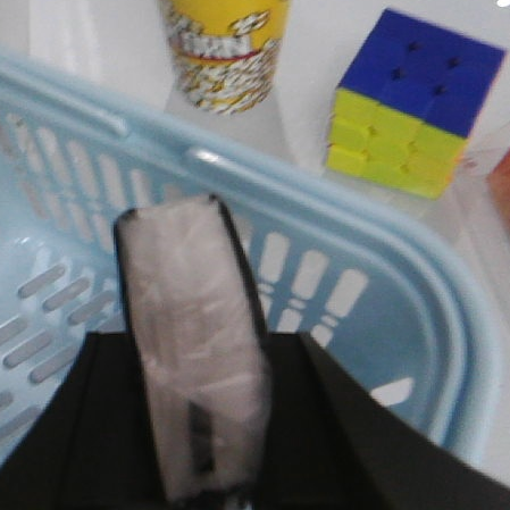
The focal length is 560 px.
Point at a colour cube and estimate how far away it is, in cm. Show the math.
Location: (411, 92)
Endpoints: (341, 81), (470, 128)
Size in pixels = √((470 - 341)² + (128 - 81)²) = 137 px
True size ≈ 8.6 cm
Depth = focal length × true size / size in pixels = 560 × 8.6 / 137 = 35.2 cm
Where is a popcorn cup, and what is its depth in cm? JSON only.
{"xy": [225, 10], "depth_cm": 36.8}
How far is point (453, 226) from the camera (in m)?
0.426
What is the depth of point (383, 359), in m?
0.264
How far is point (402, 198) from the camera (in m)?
0.437
